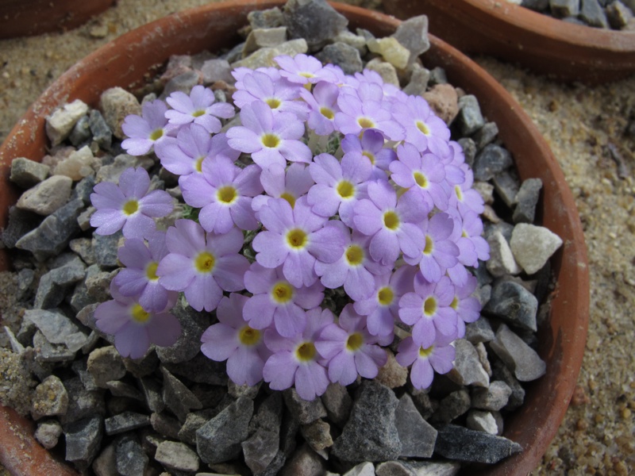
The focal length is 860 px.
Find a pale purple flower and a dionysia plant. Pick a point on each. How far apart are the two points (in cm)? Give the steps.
Pale purple flower: at (202, 263), depth ~ 19.2 cm
Dionysia plant: at (298, 229), depth ~ 19.0 cm
Difference in the image plane ~ 2.3 cm
Depth difference = 19.2 - 19.0 = 0.2 cm
Distance = sqrt(difference in the image plane**2 + depth difference**2) = sqrt(2.3**2 + 0.2**2) = 2.3 cm
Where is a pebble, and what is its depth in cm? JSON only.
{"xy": [473, 445], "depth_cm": 21.8}
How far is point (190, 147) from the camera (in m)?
0.203
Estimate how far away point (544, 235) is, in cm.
24.6
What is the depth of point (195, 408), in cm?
21.2
